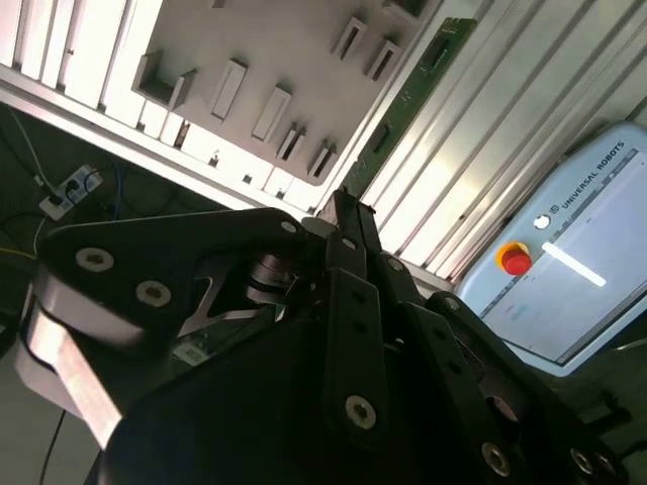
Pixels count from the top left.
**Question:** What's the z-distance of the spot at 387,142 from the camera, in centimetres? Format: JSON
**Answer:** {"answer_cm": 17.7}

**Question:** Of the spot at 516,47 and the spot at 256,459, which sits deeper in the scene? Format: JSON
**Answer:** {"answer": "spot at 516,47"}

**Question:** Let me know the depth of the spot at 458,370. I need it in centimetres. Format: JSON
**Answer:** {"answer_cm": 8.6}

